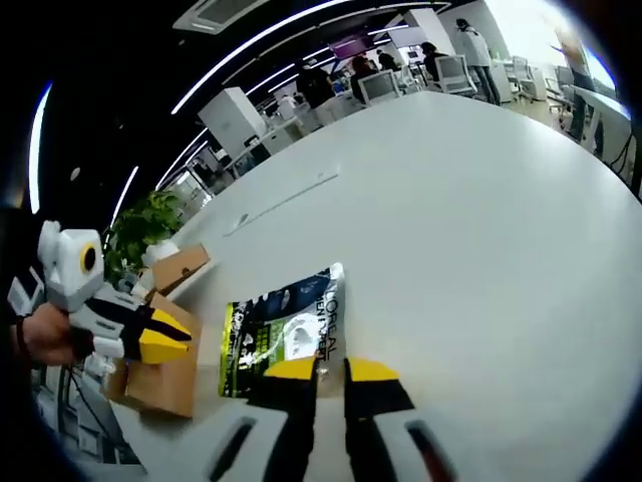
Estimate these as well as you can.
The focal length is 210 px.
Query: Are the camera and the surface at (383,367) separated by more than 23 cm?
Result: no
Query: I need to know if the surface at (458,337) is closer than 6 cm to the camera.
Result: no
Query: Guess how far the surface at (252,232) is from the lens. (Unit: cm)
Result: The surface at (252,232) sits 38.6 cm from the camera.
Query: the surface at (415,389) or the surface at (401,84) nearer to camera
Result: From the camera's viewpoint, the closer of the surface at (415,389) and the surface at (401,84) is the surface at (415,389).
Query: How far from the surface at (401,84) is the surface at (252,232)? (Unit: cm)
Result: The surface at (252,232) and the surface at (401,84) are 446.0 cm apart.
Query: The surface at (415,389) to the surface at (458,337), how far? (Unit: cm)
Result: Going straight from the surface at (415,389) to the surface at (458,337) covers 4.3 cm.
Query: Depth reading at the surface at (223,95)? (Unit: cm)
Result: The surface at (223,95) appears at a camera distance of 351.7 cm.
